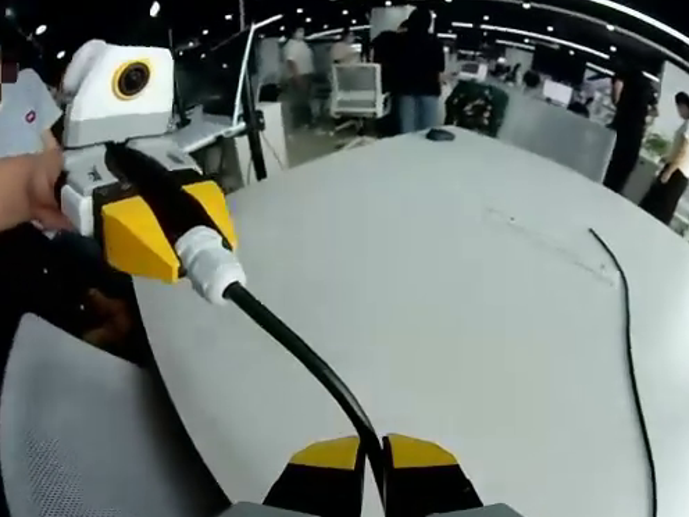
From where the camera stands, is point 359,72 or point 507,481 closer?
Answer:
Point 507,481
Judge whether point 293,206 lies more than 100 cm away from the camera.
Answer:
No
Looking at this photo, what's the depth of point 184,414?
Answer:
24.2 cm
